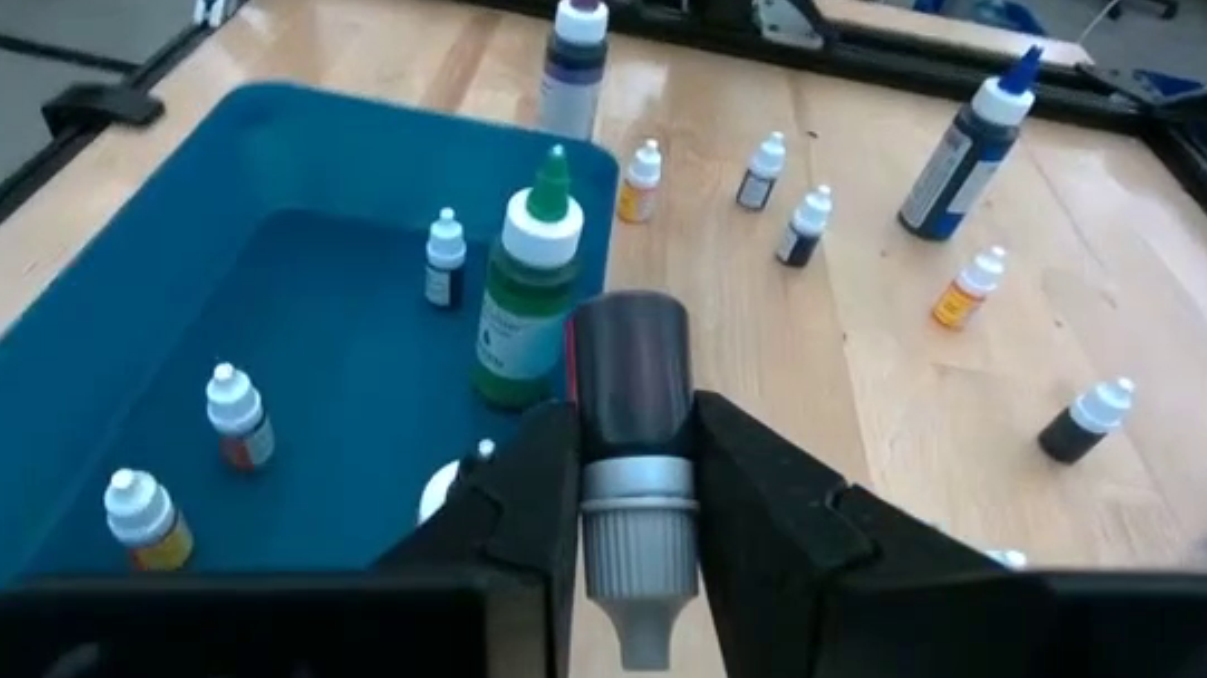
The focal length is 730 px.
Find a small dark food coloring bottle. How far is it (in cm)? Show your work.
Pixel: (1089, 418)
Edges: (1048, 456), (1132, 382)
Apparent size = √((1132 − 1048)² + (456 − 382)²) = 112 px
True size ≈ 4.8 cm
Distance from the camera = focal length × true size ÷ apparent size = 730 × 4.8 ÷ 112 = 31.3 cm
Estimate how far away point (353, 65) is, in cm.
49.4
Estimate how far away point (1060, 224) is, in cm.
48.0
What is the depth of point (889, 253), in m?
0.430
